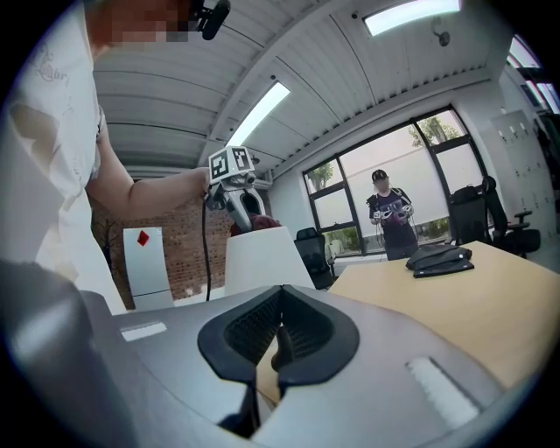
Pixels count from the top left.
If you measured from the camera, would the spot at x=233, y=148 or the spot at x=177, y=288 be closer? Tell me briefly.

Looks like the spot at x=233, y=148.

What's the length of the vector from the spot at x=248, y=140 to the spot at x=356, y=262? Answer in a sentence.

It comes to 3.05 m.

What's the distance from my viewpoint to the spot at x=344, y=250? Answer in a sentence.

The depth is 2.70 m.

What's the distance from my viewpoint to the spot at x=176, y=226? Answer in a sentence.

It's 2.08 m away.

